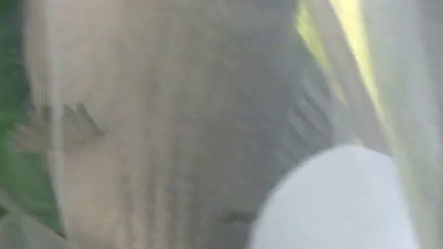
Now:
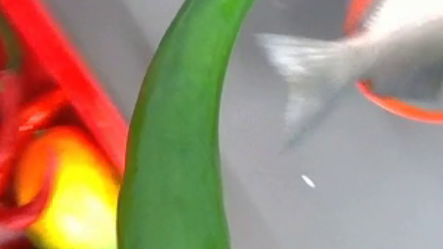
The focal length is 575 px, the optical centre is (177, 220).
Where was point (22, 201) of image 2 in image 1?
out of view
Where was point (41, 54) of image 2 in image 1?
out of view
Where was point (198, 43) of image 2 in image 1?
out of view
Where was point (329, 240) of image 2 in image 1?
out of view
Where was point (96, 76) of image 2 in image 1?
out of view
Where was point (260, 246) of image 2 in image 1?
out of view
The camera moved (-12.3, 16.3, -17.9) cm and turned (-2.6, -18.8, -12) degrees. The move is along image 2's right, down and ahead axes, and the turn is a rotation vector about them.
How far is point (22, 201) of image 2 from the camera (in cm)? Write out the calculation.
Same point in image 1: out of view, so can't triangulate
Depth ≈ 31.5 cm
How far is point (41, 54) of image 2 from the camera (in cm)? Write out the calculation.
Same point in image 1: out of view, so can't triangulate
Depth ≈ 26.9 cm
